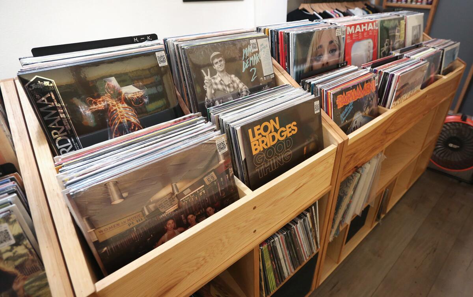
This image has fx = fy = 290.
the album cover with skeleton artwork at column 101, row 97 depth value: 679 millimetres
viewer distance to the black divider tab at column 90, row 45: 783 millimetres
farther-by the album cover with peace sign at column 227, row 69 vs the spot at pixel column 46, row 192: 259 millimetres
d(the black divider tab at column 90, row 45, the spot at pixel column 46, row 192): 420 millimetres
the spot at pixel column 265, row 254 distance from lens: 828 millimetres
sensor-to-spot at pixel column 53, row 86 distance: 625 millimetres
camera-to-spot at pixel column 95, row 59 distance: 668 millimetres
